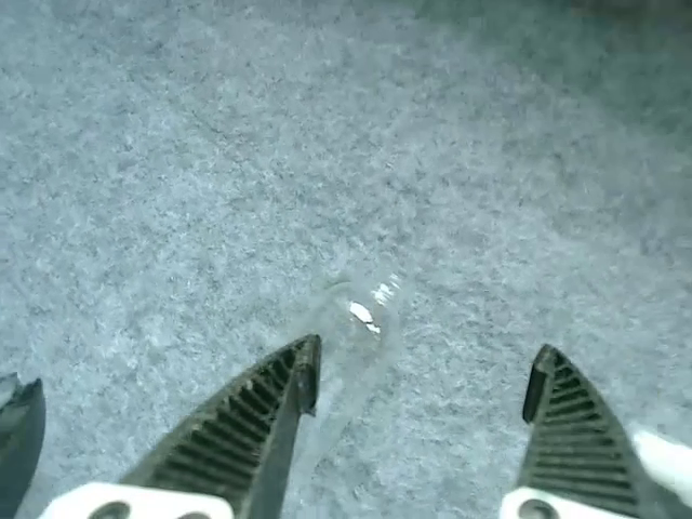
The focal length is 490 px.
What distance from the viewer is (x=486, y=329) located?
22.1 centimetres

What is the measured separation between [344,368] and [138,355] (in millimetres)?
103

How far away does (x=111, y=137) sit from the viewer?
0.294 meters

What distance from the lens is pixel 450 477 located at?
0.202 metres

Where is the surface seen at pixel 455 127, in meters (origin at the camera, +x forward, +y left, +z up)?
(0.265, -0.053, 0.072)

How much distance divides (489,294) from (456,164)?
73mm

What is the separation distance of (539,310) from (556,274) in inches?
0.79

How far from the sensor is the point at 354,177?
261mm

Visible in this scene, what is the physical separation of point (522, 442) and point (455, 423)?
2.8 cm

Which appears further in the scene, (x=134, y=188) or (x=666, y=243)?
(x=134, y=188)

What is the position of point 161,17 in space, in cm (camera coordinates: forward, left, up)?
(32.6, 13.1, 16.2)

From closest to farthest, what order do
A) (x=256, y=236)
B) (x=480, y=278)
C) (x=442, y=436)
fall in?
(x=442, y=436)
(x=480, y=278)
(x=256, y=236)

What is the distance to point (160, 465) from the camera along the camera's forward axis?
3.16 inches

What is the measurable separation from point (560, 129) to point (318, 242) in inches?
5.50

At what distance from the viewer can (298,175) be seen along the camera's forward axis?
0.267 m

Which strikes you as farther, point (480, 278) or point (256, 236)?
point (256, 236)

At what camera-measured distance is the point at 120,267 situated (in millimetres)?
261

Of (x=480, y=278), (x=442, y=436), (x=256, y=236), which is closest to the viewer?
(x=442, y=436)

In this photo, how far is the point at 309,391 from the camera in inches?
4.45

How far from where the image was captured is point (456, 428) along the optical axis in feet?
0.682

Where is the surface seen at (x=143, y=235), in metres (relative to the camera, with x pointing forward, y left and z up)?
(0.266, 0.117, 0.014)

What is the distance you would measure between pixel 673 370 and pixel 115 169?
0.990 ft
